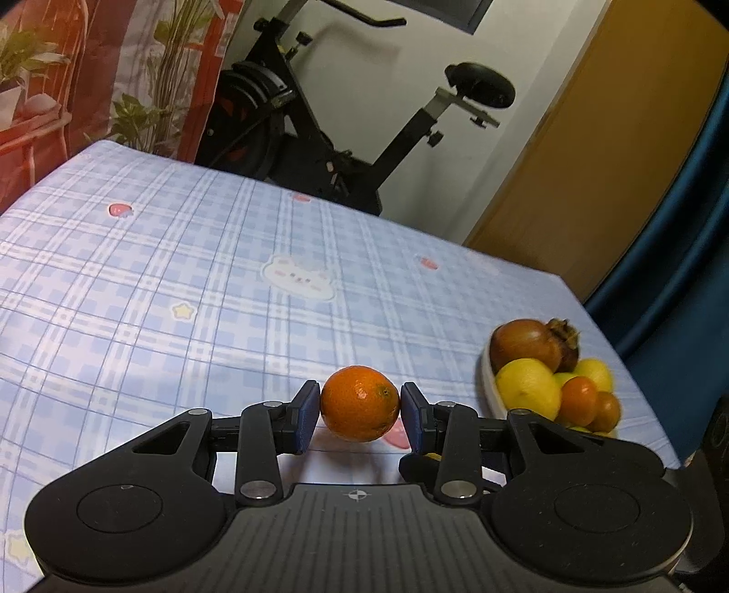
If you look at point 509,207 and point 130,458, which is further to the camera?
point 509,207

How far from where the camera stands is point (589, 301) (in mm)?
660

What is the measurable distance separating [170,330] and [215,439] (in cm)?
13.3

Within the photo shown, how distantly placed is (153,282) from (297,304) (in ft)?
0.369

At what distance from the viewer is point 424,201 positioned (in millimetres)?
1259

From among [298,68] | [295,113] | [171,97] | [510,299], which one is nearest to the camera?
[510,299]

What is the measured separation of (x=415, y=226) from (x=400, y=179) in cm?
20.1

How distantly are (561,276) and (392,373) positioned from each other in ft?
1.968

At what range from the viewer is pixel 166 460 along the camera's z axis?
0.209ft

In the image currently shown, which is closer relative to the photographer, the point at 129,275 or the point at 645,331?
the point at 129,275

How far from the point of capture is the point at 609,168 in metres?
0.498

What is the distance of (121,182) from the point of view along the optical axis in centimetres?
28.1

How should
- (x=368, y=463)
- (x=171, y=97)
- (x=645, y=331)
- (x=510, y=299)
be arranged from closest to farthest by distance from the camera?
(x=368, y=463) → (x=510, y=299) → (x=645, y=331) → (x=171, y=97)

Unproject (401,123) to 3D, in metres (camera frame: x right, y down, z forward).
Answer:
(0.158, -0.671, 1.115)

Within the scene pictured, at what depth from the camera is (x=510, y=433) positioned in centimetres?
8.6

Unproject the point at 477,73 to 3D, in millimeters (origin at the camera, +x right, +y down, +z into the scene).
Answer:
(289, -567, 647)

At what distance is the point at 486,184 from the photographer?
115.3 centimetres

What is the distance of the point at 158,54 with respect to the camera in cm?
55.0

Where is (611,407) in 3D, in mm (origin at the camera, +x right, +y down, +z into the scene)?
(232, 92, 238)

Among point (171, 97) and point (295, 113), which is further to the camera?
point (295, 113)

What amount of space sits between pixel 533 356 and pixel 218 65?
107.2cm

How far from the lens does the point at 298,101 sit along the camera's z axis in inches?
35.80

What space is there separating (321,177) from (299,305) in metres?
0.844
